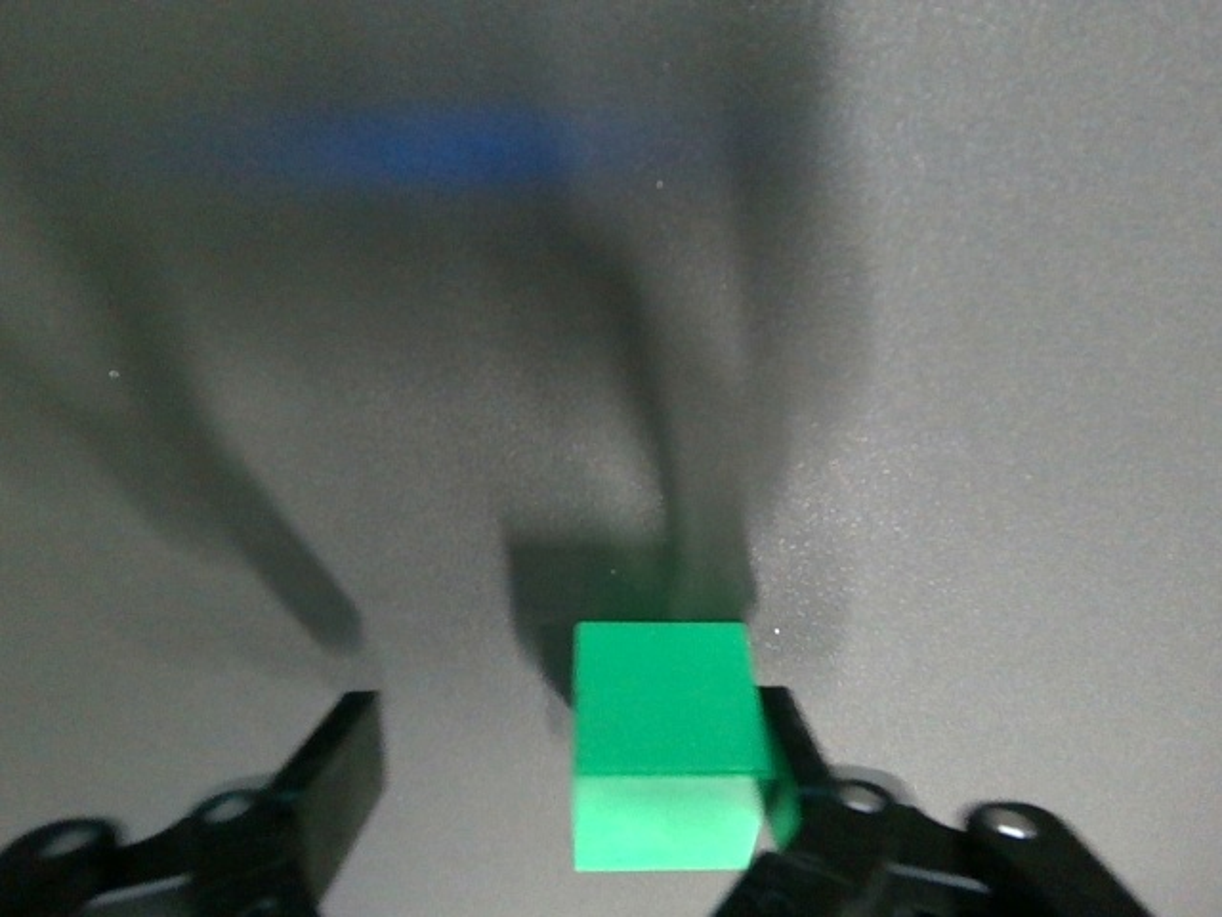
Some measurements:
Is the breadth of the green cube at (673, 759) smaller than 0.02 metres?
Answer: no
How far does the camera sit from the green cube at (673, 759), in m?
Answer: 0.127 metres
